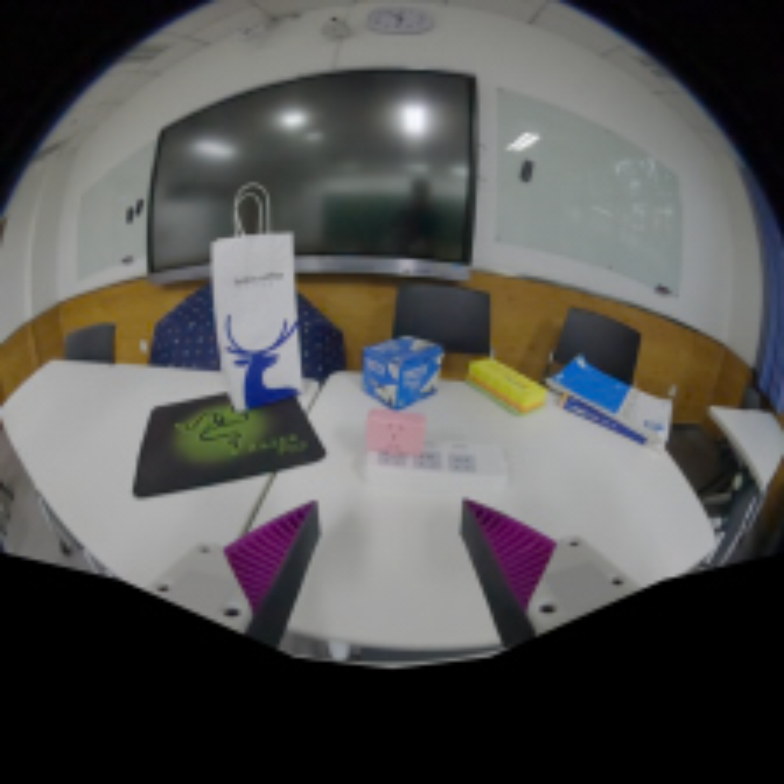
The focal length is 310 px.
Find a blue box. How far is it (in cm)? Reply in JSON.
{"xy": [400, 372], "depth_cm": 48.4}
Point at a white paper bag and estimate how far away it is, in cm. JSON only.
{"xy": [253, 295], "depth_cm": 41.7}
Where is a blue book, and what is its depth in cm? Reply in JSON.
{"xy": [579, 376], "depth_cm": 62.3}
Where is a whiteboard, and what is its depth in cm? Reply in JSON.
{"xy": [589, 194], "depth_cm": 112.4}
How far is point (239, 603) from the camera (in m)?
0.065
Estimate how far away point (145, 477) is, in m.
0.303
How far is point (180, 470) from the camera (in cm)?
33.3
